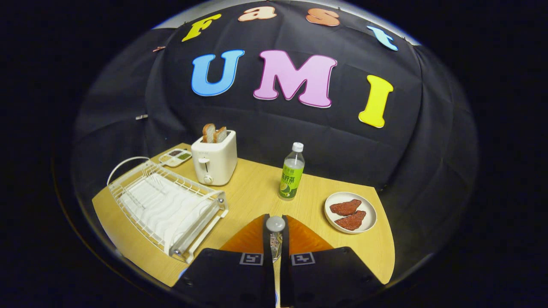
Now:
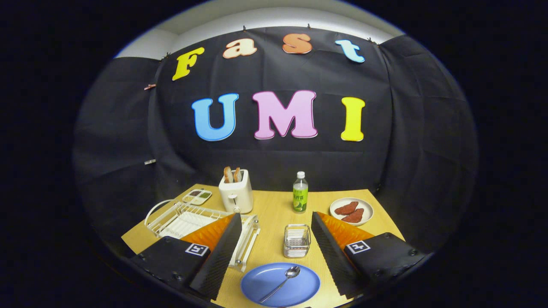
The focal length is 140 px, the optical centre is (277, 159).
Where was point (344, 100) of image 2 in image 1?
[370, 77]
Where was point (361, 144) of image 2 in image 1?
[380, 133]
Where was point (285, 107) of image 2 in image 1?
[297, 68]
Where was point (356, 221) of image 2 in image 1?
[353, 227]
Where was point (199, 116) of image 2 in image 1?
[198, 71]
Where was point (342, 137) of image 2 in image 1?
[360, 118]
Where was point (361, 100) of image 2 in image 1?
[389, 84]
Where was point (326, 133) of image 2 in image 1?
[342, 108]
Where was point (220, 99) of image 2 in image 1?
[223, 55]
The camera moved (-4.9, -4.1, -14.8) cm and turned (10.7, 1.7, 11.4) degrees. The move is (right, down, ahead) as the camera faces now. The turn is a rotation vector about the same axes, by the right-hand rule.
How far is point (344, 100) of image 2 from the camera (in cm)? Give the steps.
Match in image 1: (370, 77)
Lens distortion: too large to triangulate
Depth ≈ 67.6 cm
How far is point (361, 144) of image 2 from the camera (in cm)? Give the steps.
Match in image 1: (380, 133)
Lens distortion: too large to triangulate
Depth ≈ 75.1 cm
